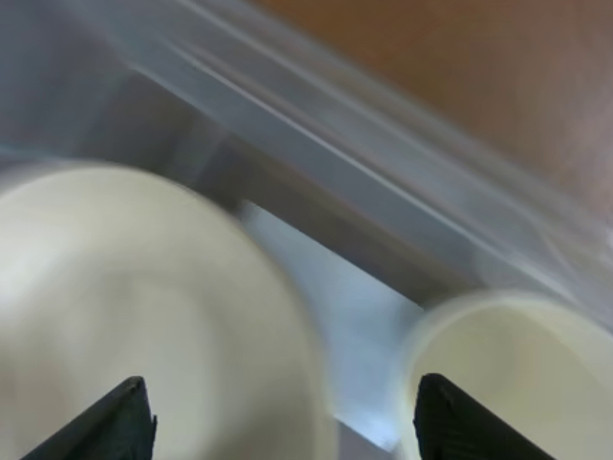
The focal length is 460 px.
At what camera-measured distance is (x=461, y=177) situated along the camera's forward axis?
9.58 inches

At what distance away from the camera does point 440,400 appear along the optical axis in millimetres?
83

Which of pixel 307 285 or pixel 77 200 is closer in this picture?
pixel 77 200

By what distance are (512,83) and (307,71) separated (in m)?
0.107

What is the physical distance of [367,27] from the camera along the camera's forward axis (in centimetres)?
25.3

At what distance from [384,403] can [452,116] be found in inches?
6.10

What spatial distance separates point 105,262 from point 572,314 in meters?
0.233

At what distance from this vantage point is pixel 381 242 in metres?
0.246

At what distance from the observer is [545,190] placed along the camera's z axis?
23.8 cm

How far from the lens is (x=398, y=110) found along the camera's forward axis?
24.9cm

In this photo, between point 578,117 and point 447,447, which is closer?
point 447,447

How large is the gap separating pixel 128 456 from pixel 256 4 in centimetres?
24.6

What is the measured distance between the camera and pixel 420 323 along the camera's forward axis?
242 mm

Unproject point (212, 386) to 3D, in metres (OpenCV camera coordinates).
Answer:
(-0.047, 0.078, 0.228)

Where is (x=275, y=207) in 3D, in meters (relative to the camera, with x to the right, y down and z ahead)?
(-0.017, -0.012, 0.253)

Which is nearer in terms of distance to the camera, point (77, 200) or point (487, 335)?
point (77, 200)

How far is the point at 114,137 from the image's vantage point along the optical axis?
0.265m

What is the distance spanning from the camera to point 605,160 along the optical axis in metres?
0.236

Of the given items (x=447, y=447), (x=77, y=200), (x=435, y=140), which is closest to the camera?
(x=447, y=447)

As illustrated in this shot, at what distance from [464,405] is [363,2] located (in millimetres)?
233

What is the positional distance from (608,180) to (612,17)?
0.083 metres

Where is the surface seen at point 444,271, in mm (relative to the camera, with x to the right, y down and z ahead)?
(71, 21, 242)

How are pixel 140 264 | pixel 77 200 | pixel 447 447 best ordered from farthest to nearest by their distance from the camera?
pixel 140 264 → pixel 77 200 → pixel 447 447
